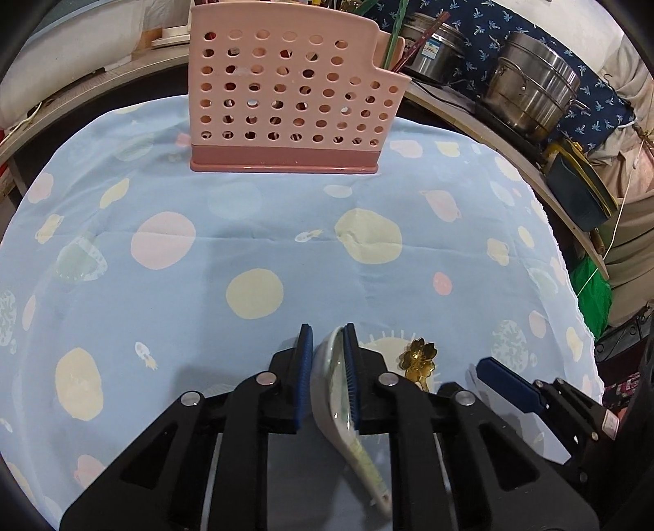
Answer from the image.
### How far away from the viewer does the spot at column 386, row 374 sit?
Around 7.9 cm.

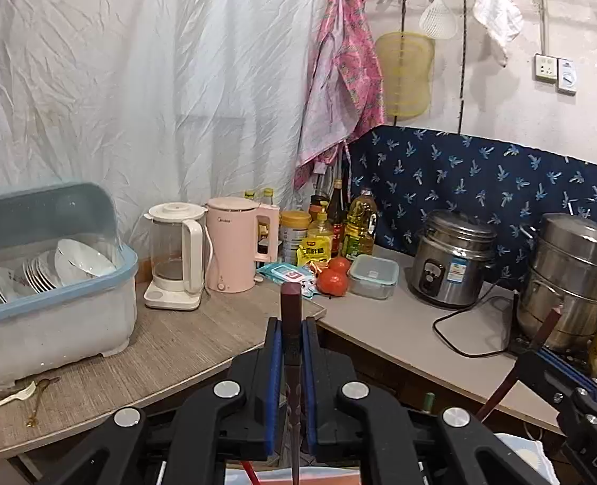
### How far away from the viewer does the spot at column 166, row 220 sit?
Around 69.9 cm.

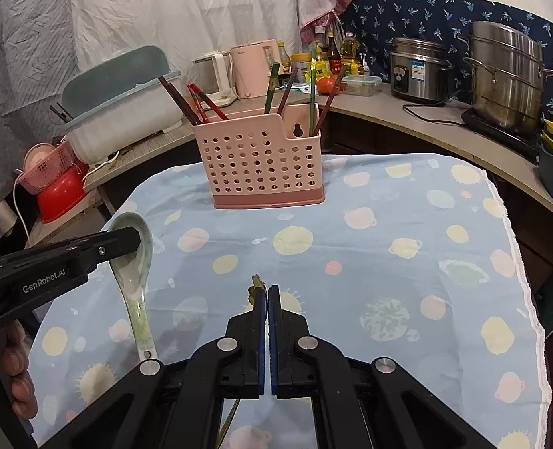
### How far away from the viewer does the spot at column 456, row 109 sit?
Around 71.4 cm.

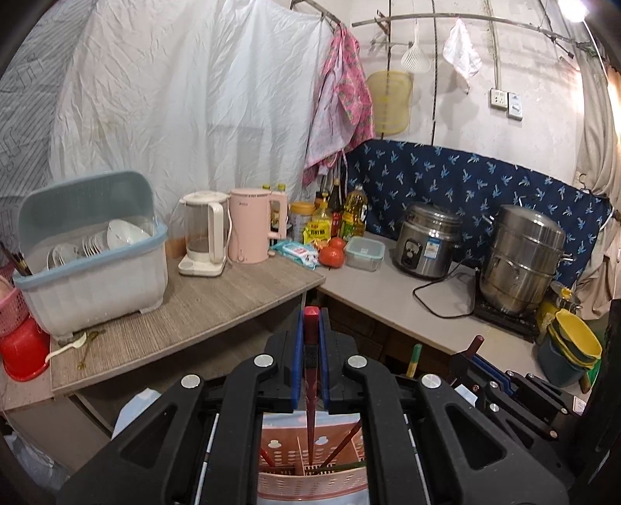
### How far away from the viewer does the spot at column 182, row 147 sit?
Around 61.2 cm.

